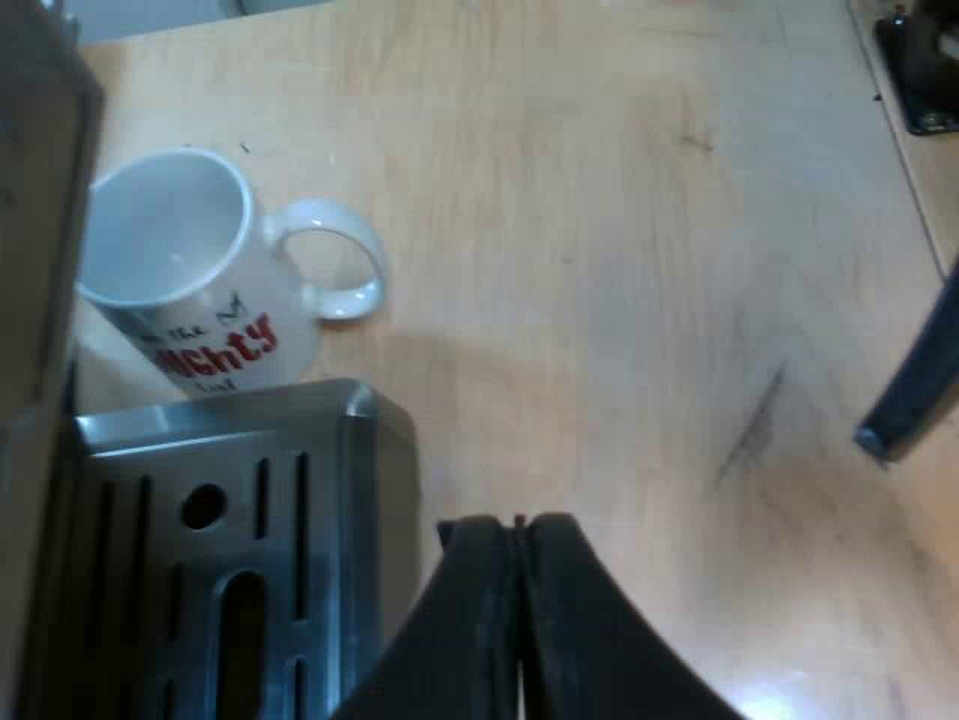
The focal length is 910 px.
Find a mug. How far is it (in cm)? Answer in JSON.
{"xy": [168, 258], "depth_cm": 42.0}
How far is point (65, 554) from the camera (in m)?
0.349
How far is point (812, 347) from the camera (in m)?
0.406
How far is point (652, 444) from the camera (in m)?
0.396
